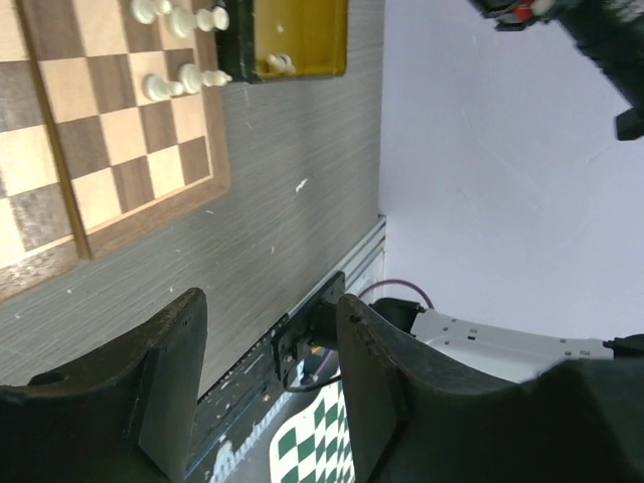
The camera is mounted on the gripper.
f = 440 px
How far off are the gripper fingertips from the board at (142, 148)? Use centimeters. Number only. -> 17.3
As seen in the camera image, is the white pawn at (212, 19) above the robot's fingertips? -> yes
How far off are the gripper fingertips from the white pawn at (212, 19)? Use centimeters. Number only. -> 20.0
